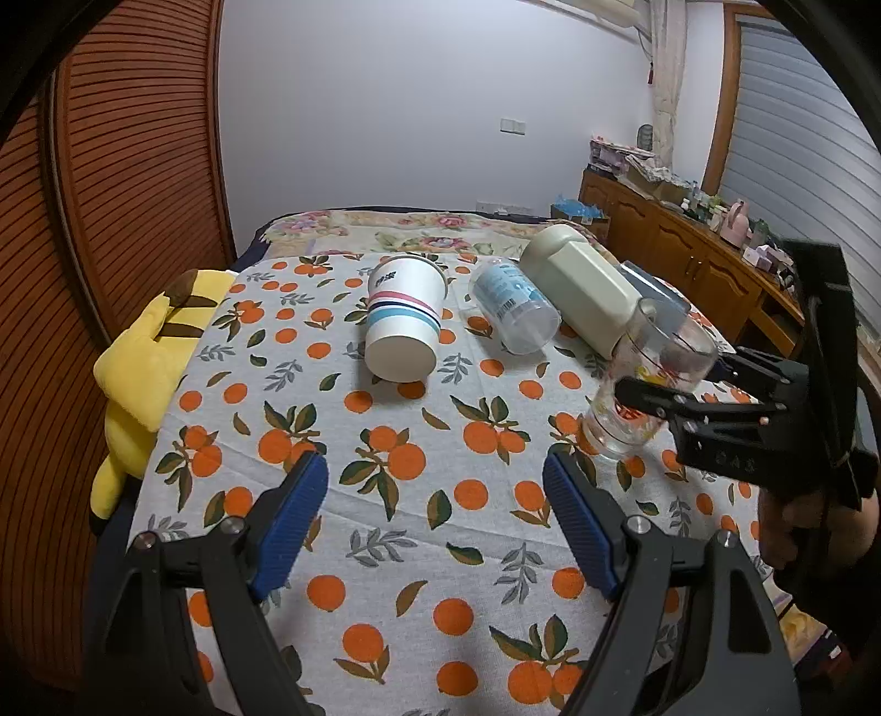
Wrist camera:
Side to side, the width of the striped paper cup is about 54 mm.
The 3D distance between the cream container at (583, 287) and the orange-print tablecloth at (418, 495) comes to 231 mm.
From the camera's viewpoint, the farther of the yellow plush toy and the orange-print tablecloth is the yellow plush toy.
